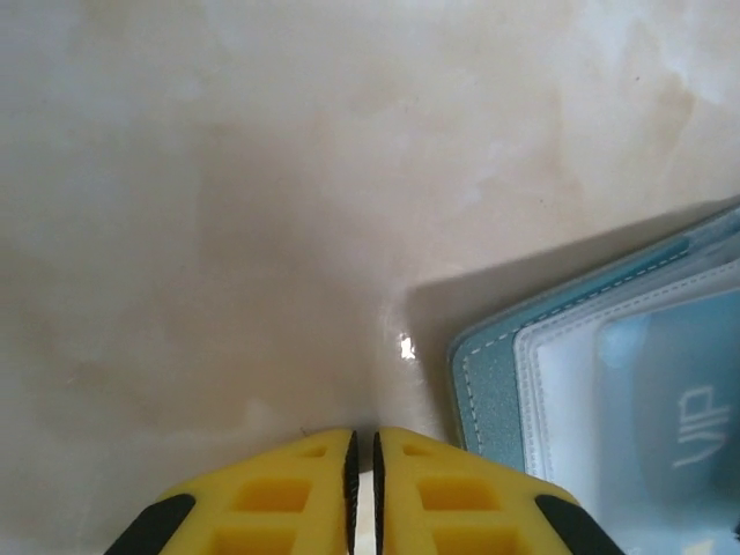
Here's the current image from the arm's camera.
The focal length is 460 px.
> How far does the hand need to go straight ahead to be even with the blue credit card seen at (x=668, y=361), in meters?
0.008m
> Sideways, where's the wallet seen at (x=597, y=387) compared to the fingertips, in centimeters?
4.7cm right
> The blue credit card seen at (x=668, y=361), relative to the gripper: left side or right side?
Right
